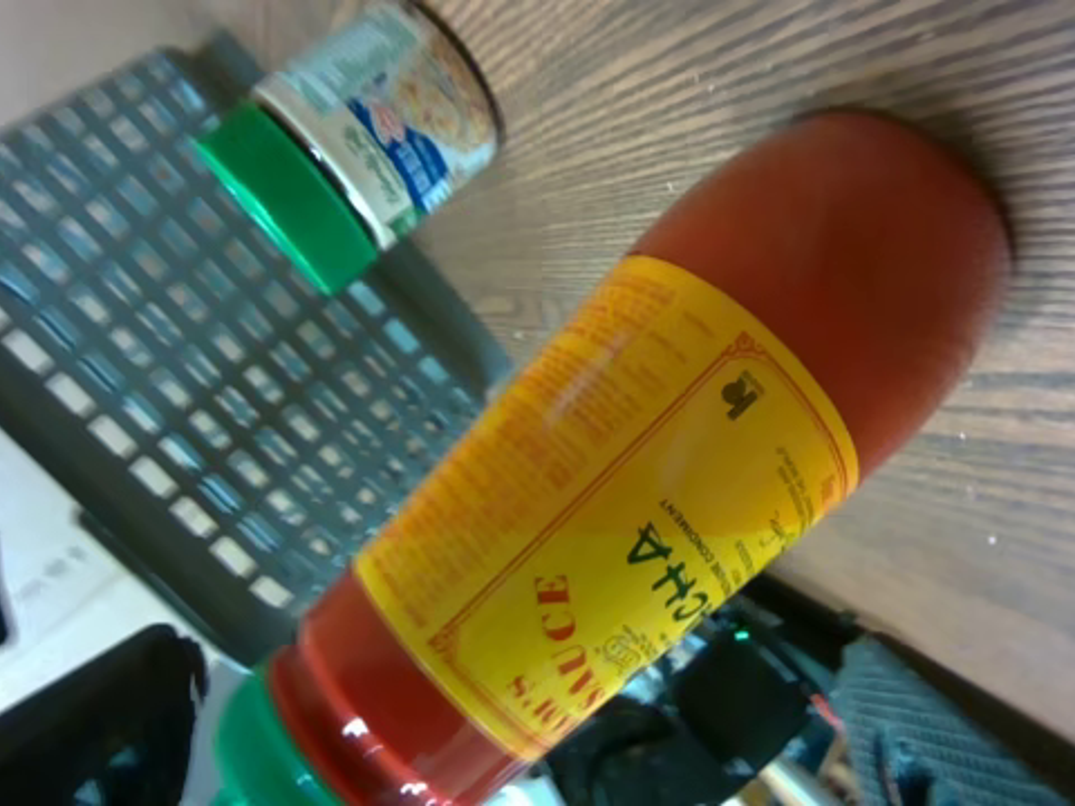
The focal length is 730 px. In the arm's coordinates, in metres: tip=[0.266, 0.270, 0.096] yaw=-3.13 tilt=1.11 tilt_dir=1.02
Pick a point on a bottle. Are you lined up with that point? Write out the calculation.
Bottle: pixel (762, 350)
Spot straight below the gripper: (827, 378)
Gap right in the picture ~ -0.009 m
Gap up in the picture ~ 0.000 m
Picture right, in the arm's axes = (cos(yaw), sin(yaw)) = (cos(-3.13), sin(-3.13)) = (-1.000, -0.012)
Picture up, in the arm's axes = (-sin(yaw), cos(yaw)) = (0.012, -1.000)
Move = gap right * picture right + gap up * picture up = -0.009 * (-1.000, -0.012) + 0.000 * (0.012, -1.000) = (0.009, 0.000) m
Target = tip + move = (0.266, 0.270) + (0.009, 0.000) = (0.275, 0.270) m
Length of the move = sqrt(0.009**2 + 0.000**2) = 0.009 m
Lined up (within 0.02 m)? 0.009 < 0.02, so yes
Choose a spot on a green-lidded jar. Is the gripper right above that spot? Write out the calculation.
Green-lidded jar: pixel (359, 135)
Spot straight below the gripper: (827, 378)
Gap right in the picture ~ -0.147 m
Gap up in the picture ~ -0.093 m (as if seen from straight overhead; perspective puts the point's pixel above the landing spot)
Picture right, in the arm's axes = (cos(yaw), sin(yaw)) = (cos(-3.13), sin(-3.13)) = (-1.000, -0.012)
Picture up, in the arm's axes = (-sin(yaw), cos(yaw)) = (0.012, -1.000)
Move = gap right * picture right + gap up * picture up = -0.147 * (-1.000, -0.012) + (-0.093) * (0.012, -1.000) = (0.146, 0.095) m
Target = tip + move = (0.266, 0.270) + (0.146, 0.095) = (0.412, 0.365) m
Length of the move = sqrt(0.146**2 + 0.095**2) = 0.174 m
Lined up (within 0.02 m)? 0.174 >= 0.02, so no
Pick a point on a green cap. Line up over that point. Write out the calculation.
Green cap: pixel (265, 166)
Spot straight below the gripper: (827, 378)
Gap right in the picture ~ -0.156 m
Gap up in the picture ~ -0.089 m (as if seen from straight overhead; perspective puts the point's pixel above the landing spot)
Picture right, in the arm's axes = (cos(yaw), sin(yaw)) = (cos(-3.13), sin(-3.13)) = (-1.000, -0.012)
Picture up, in the arm's axes = (-sin(yaw), cos(yaw)) = (0.012, -1.000)
Move = gap right * picture right + gap up * picture up = -0.156 * (-1.000, -0.012) + (-0.089) * (0.012, -1.000) = (0.155, 0.091) m
Target = tip + move = (0.266, 0.270) + (0.155, 0.091) = (0.421, 0.361) m
Length of the move = sqrt(0.155**2 + 0.091**2) = 0.180 m
Lined up to begin with (within 0.02 m)? 0.180 >= 0.02, so no
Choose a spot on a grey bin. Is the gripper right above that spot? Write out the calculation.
Grey bin: pixel (236, 406)
Spot straight below the gripper: (827, 378)
Gap right in the picture ~ -0.240 m
Gap up in the picture ~ -0.366 m
Picture right, in the arm's axes = (cos(yaw), sin(yaw)) = (cos(-3.13), sin(-3.13)) = (-1.000, -0.012)
Picture up, in the arm's axes = (-sin(yaw), cos(yaw)) = (0.012, -1.000)
Move = gap right * picture right + gap up * picture up = -0.240 * (-1.000, -0.012) + (-0.366) * (0.012, -1.000) = (0.236, 0.369) m
Target = tip + move = (0.266, 0.270) + (0.236, 0.369) = (0.502, 0.639) m
Length of the move = sqrt(0.236**2 + 0.369**2) = 0.438 m
Lined up (within 0.02 m)? 0.438 >= 0.02, so no
